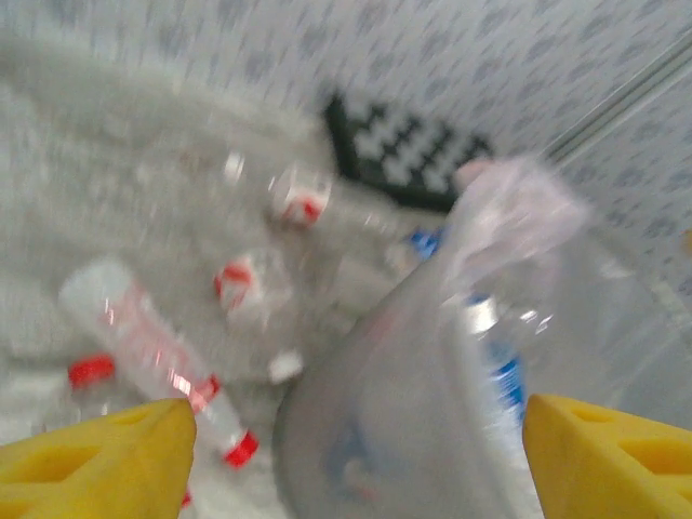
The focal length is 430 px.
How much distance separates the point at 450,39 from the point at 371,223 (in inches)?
12.00

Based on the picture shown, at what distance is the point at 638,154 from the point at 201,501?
89.7 centimetres

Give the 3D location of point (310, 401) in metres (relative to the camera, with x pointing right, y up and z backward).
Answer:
(-0.032, -0.114, -0.340)

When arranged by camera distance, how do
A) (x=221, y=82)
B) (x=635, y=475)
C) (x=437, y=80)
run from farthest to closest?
(x=437, y=80), (x=221, y=82), (x=635, y=475)

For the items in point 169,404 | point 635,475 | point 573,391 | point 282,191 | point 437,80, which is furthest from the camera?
point 437,80

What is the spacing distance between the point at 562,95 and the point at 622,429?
2.840 feet

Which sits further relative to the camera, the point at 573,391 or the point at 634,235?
the point at 634,235

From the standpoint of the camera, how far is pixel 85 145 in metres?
0.449

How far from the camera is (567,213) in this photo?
269 mm

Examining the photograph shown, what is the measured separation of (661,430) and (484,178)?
193 millimetres

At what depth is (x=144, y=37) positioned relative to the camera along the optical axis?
0.537m

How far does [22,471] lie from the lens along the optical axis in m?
0.065

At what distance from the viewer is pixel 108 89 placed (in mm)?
498

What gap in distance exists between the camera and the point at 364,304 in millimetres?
474

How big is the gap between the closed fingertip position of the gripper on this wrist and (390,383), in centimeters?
14.6

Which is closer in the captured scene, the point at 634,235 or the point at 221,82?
the point at 221,82

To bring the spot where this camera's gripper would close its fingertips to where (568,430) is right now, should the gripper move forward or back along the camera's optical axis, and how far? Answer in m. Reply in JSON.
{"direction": "back", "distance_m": 0.018}

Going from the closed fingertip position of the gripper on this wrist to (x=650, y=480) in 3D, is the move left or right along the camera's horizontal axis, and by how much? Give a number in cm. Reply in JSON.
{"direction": "right", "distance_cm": 4.0}

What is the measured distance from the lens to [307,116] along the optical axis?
66.1 cm

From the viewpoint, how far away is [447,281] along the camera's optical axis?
7.85 inches

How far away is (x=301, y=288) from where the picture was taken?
499 mm

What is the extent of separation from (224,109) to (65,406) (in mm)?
408

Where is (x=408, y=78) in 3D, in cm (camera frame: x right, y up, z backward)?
(9.2, 29.3, -68.2)

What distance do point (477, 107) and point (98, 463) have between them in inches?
32.19

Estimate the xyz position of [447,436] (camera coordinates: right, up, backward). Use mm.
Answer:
(44, -81, -193)

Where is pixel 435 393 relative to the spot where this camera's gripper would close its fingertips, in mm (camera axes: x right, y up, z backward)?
(38, -28, -107)

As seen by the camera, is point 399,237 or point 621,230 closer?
point 399,237
